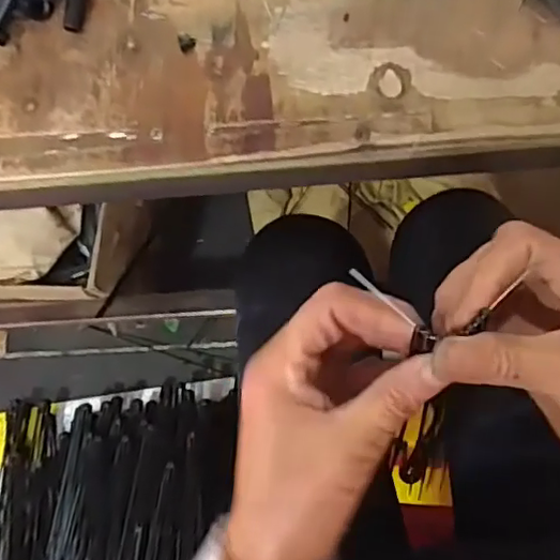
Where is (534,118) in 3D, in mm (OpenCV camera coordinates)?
(152, -95, 353)

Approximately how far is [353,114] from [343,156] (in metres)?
0.027

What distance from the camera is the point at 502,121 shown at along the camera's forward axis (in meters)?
0.358

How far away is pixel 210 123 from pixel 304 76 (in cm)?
6.5

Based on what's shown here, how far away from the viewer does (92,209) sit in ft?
3.294

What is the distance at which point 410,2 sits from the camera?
0.389 meters

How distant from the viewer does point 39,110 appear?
430 mm

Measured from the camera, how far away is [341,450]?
24.8 cm

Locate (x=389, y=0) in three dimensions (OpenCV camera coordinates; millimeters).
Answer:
(71, -175, 392)

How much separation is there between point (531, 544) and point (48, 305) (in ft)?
2.797

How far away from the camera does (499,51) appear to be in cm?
36.8

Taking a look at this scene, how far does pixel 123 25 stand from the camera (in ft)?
1.404

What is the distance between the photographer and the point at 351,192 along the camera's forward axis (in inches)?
42.44

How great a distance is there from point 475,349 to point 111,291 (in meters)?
0.851

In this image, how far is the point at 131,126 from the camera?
16.27 inches

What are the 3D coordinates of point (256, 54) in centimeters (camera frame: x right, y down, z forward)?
(-1.1, -14.0, 40.3)
